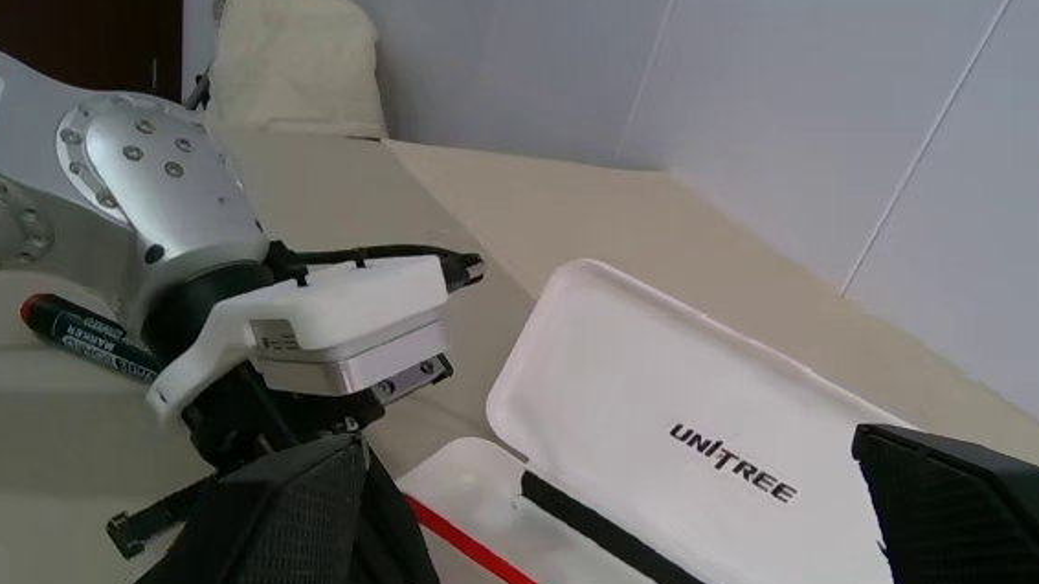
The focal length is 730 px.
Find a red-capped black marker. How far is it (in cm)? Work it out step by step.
Location: (81, 327)
Edge pixels: (81, 357), (100, 315)
Size in pixels = √((100 − 81)² + (357 − 315)²) = 46 px
Physical size ≈ 2.1 cm
Depth = focal length × physical size ÷ size in pixels = 730 × 2.1 ÷ 46 = 33.3 cm
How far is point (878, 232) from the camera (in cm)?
75.9
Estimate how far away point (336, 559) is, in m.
0.09
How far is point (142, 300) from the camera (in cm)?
23.2
